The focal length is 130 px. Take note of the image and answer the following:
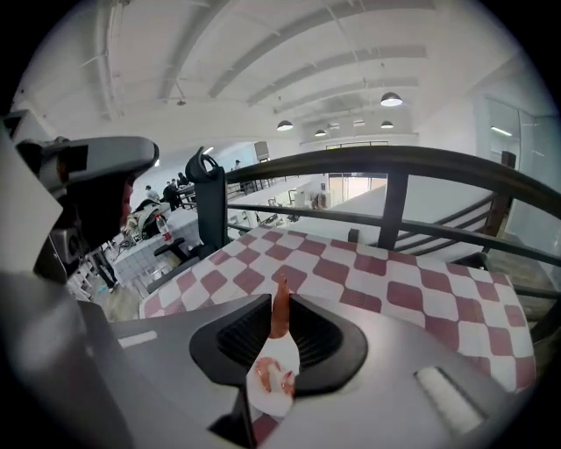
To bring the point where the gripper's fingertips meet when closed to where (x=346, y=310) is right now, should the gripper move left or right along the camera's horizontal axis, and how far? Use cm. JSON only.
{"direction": "right", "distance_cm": 4.8}

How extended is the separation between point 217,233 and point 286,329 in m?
0.623

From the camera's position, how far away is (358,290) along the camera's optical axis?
243 millimetres

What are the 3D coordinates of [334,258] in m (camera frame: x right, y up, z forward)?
(0.150, -0.086, 0.348)

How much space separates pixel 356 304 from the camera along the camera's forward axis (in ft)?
0.712

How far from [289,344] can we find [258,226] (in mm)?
503

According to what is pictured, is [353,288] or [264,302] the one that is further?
[353,288]

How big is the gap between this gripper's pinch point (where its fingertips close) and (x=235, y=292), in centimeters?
24.5

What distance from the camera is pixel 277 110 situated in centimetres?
397.2

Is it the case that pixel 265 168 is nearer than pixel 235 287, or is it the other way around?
pixel 235 287

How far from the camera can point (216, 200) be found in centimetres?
58.9

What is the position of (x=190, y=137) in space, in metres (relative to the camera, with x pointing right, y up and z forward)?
(-2.439, 2.458, 2.805)

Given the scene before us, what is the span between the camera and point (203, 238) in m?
0.821

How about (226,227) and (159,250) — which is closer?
(226,227)

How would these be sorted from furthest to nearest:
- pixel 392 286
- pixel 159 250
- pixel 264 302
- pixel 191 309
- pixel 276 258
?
pixel 159 250 > pixel 276 258 > pixel 191 309 > pixel 392 286 > pixel 264 302

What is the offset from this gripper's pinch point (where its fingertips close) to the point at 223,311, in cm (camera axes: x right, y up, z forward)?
(-2.7, 0.1, -3.7)

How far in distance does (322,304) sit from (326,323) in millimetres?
18

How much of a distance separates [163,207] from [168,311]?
3.381ft

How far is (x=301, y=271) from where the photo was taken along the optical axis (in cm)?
32.9

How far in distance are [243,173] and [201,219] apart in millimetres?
432

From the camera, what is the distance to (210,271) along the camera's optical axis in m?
0.382

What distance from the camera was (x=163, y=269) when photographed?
79.8 centimetres

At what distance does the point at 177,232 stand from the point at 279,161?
88.5cm

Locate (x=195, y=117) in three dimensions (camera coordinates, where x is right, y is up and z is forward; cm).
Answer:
(-234.0, 303.5, 264.9)

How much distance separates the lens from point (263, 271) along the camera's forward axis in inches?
14.00

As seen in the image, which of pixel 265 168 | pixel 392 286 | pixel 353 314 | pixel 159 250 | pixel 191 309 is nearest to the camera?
pixel 353 314

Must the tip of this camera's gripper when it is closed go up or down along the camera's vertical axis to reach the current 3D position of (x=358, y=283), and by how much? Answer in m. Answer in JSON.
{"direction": "down", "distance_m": 0.073}
